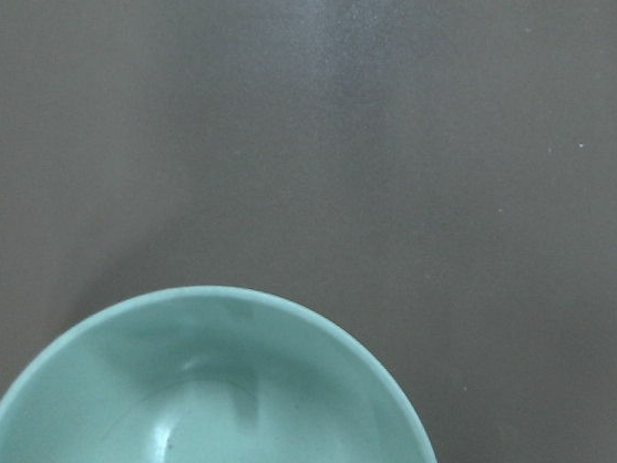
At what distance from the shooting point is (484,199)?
203 mm

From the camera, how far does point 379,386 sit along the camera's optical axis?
0.482 ft

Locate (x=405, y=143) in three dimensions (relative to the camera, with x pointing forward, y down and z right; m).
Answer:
(0.207, -0.036, 0.040)

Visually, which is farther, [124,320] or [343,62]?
[343,62]

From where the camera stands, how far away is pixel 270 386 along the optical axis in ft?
0.626

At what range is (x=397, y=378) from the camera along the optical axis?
0.199 m

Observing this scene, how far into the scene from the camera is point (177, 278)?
20.6 centimetres

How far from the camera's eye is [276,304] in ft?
0.492

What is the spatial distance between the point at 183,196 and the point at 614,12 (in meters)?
0.195

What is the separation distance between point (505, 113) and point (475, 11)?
0.149 ft

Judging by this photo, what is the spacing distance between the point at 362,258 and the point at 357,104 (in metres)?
0.063

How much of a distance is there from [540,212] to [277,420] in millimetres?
131

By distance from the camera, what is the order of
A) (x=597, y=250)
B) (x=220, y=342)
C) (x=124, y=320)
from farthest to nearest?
(x=597, y=250), (x=220, y=342), (x=124, y=320)

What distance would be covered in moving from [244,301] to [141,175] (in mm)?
90

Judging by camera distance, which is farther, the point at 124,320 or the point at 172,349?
the point at 172,349

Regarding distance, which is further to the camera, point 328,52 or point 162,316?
point 328,52

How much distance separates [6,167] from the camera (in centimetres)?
21.4

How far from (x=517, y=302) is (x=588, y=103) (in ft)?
0.286

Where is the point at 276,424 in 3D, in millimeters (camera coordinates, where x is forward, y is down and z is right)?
(193, 72, -12)

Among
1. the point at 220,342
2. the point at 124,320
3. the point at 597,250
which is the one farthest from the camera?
the point at 597,250

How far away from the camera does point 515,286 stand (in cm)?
20.0

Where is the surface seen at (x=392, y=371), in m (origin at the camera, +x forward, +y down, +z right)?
(0.199, 0.054, 0.033)

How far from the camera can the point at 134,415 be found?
0.624ft
